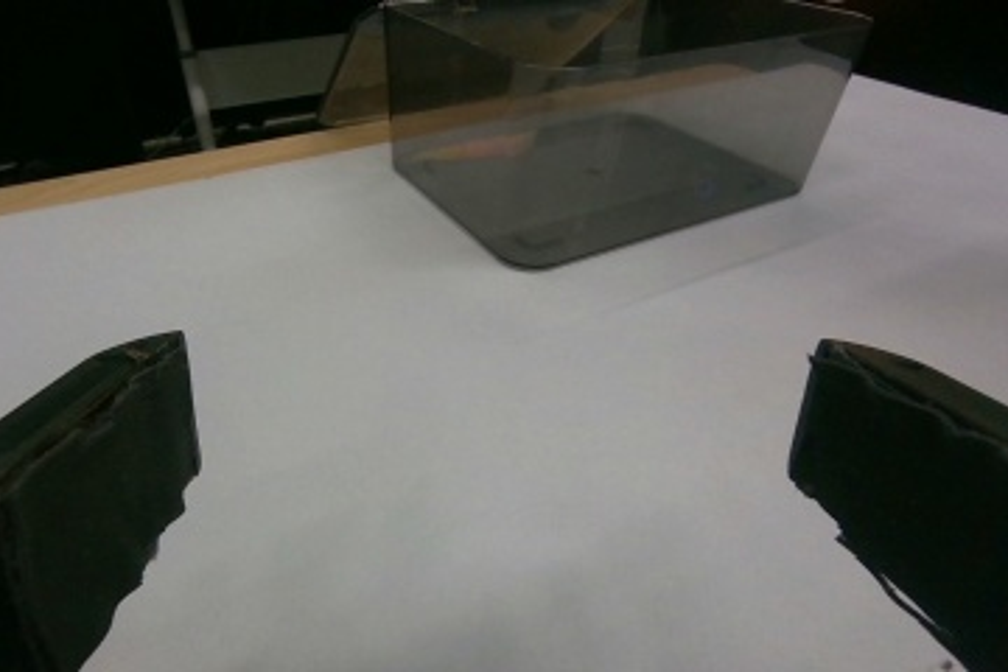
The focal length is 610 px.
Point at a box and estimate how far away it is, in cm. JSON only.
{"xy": [609, 119], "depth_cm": 26.8}
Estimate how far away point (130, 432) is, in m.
0.072
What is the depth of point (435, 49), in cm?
30.6
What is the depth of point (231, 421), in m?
0.224
